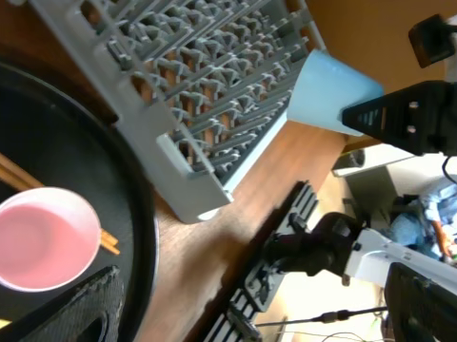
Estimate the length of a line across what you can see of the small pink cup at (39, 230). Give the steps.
Actual span ~ 7.5 cm
Edges: (39, 188), (39, 291)
Apparent span = 291 - 188 = 103 px
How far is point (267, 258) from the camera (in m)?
0.506
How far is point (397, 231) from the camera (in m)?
2.407
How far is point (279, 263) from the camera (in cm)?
50.6
